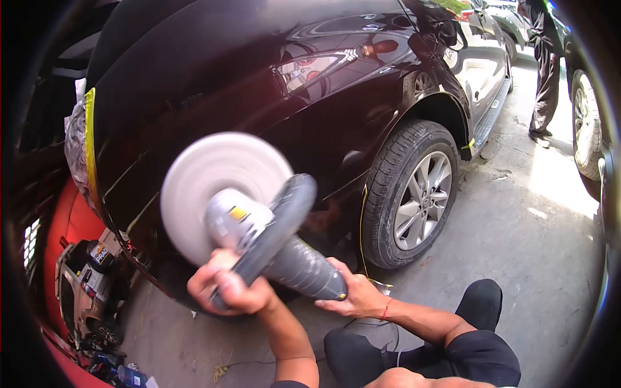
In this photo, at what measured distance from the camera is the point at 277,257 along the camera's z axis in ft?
0.81

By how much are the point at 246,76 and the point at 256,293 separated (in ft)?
1.80

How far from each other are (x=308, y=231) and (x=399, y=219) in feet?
1.09

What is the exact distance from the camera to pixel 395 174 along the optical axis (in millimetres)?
550

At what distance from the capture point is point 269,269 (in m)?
0.24

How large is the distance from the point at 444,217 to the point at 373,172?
58.7 centimetres

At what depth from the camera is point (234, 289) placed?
0.16 metres

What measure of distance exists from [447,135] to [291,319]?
80.4 centimetres

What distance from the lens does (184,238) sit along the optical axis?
0.27 meters

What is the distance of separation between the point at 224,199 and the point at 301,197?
0.11 meters

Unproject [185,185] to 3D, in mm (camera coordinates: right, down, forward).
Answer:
(-204, -21, 262)

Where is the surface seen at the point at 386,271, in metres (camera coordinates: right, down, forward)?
(0.387, 0.395, 0.973)

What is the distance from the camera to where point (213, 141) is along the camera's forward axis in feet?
0.88

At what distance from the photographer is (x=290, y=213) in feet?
0.65

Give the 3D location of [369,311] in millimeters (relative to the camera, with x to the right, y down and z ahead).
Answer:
(100, 209, 314)

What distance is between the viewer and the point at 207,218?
0.23 m

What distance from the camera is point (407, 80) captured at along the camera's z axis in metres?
0.98
